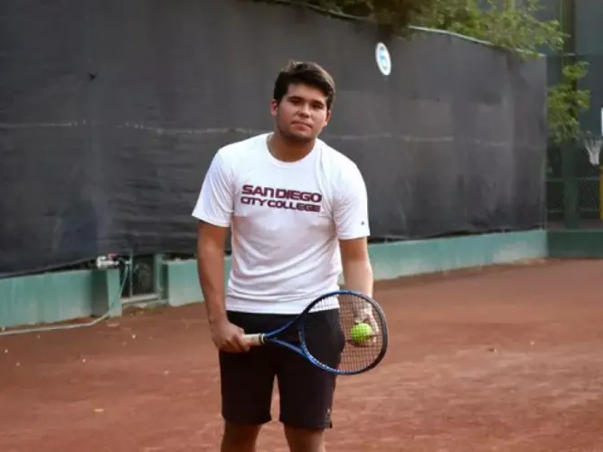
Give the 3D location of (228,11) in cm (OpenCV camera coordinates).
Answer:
(-78, -230, 1435)

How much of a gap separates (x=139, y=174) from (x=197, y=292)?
5.75 feet

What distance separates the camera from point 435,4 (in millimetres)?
19162

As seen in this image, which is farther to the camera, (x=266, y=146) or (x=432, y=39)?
(x=432, y=39)

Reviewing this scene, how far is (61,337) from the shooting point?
37.1ft

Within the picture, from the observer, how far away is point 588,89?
31266 millimetres

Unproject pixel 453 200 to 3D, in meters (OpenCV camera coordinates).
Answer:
(2.18, -0.37, 19.36)

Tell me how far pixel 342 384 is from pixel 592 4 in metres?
24.7

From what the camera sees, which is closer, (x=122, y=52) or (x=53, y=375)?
(x=53, y=375)

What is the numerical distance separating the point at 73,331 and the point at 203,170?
2799 mm

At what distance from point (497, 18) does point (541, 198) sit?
308 cm

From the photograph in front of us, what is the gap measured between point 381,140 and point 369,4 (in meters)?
1.77

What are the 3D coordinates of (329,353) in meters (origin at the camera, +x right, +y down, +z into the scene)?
(0.10, 0.44, 4.61)

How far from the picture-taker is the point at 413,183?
1820cm

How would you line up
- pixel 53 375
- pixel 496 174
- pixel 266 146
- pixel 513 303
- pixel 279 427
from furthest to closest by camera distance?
pixel 496 174, pixel 513 303, pixel 53 375, pixel 279 427, pixel 266 146

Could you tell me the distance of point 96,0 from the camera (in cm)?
1243

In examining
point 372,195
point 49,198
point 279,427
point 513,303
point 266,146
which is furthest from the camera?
point 372,195

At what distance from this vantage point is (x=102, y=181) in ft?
41.0

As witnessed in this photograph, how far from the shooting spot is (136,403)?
8.04 metres

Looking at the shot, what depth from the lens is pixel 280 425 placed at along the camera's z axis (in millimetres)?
7257

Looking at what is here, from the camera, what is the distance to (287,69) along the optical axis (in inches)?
181

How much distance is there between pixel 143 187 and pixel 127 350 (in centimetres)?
281

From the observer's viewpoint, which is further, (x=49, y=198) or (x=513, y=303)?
(x=513, y=303)
